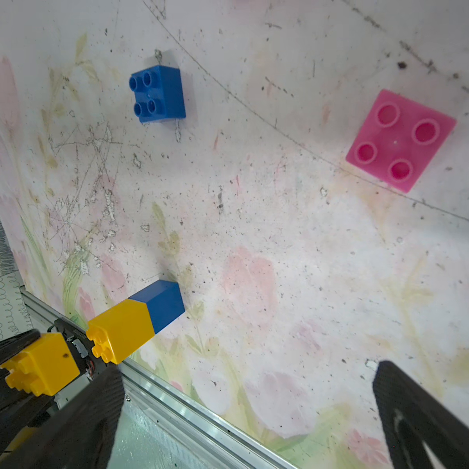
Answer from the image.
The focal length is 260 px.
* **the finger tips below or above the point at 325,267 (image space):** below
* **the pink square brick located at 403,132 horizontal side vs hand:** right
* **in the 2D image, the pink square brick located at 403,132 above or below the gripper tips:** above
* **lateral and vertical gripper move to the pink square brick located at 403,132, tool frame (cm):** right by 6.7; up by 7.2
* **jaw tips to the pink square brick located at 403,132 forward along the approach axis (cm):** 5.6
